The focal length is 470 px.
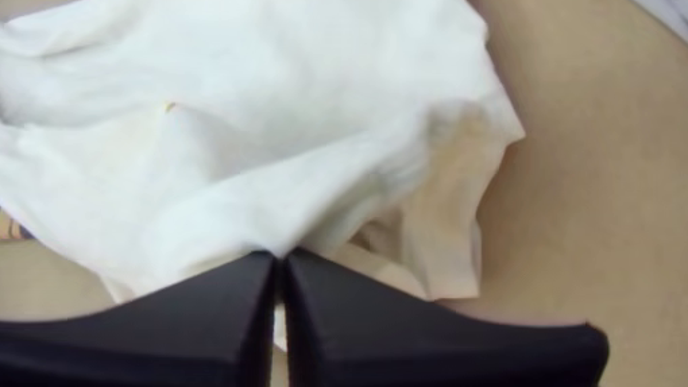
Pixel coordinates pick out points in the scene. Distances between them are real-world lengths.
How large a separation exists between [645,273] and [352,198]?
0.628 feet

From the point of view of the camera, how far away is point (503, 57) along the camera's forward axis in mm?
258

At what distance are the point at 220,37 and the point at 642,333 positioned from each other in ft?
1.032

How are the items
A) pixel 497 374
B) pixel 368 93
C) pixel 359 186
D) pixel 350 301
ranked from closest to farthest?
pixel 497 374, pixel 350 301, pixel 359 186, pixel 368 93

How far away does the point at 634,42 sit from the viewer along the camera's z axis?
0.236m

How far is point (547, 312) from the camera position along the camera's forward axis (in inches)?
8.68

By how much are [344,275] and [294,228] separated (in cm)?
3.0

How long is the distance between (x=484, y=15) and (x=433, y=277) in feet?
0.538

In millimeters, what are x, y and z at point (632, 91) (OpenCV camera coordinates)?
(173, -54, 231)

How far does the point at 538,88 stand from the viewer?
248mm

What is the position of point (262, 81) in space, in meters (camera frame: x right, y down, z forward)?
(-0.049, -0.068, 0.273)

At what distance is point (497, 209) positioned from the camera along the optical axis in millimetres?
240

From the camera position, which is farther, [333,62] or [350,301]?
[333,62]

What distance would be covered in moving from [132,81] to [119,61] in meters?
0.030

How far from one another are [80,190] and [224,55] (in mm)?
133

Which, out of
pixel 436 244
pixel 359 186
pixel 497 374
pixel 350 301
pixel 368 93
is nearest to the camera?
pixel 497 374

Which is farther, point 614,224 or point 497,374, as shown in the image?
point 614,224

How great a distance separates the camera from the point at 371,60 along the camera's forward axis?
9.82 inches

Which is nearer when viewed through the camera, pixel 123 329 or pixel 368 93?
pixel 123 329

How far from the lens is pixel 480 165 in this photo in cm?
22.3

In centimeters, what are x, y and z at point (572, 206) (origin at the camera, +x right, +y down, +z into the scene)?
(12.4, 1.0, 22.9)

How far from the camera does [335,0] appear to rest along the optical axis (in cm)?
25.8

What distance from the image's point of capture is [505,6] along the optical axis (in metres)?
0.265
